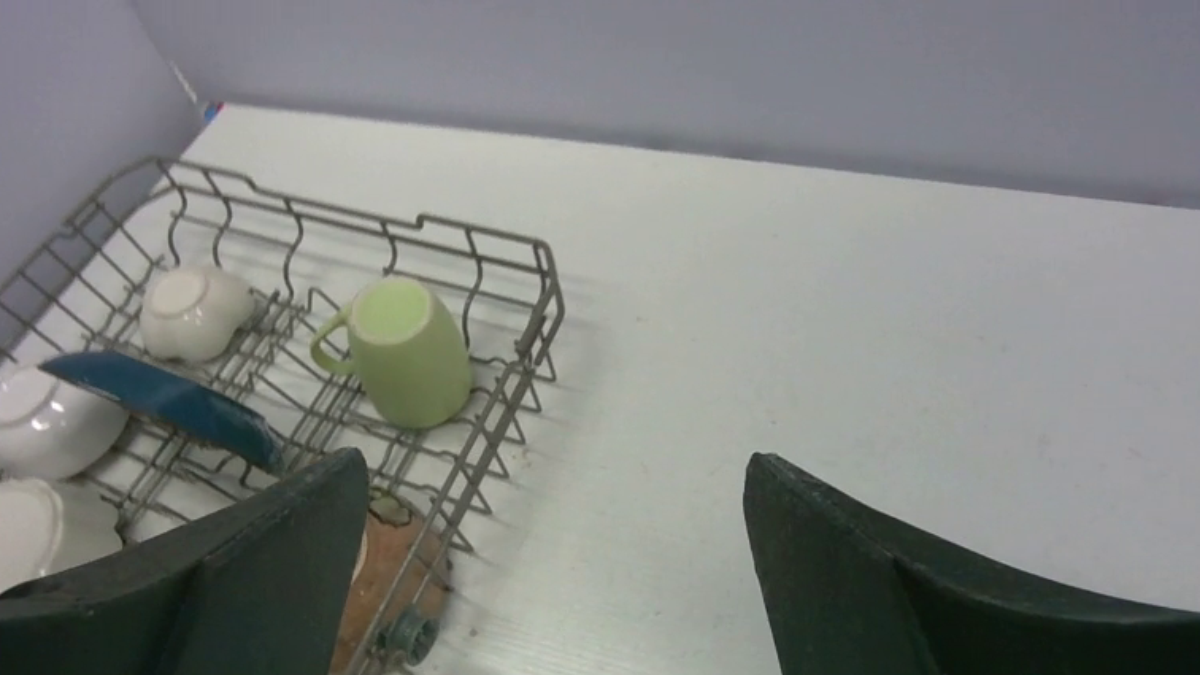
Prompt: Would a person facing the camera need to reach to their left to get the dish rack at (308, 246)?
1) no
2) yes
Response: 1

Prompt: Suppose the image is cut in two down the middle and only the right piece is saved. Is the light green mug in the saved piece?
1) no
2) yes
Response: 1

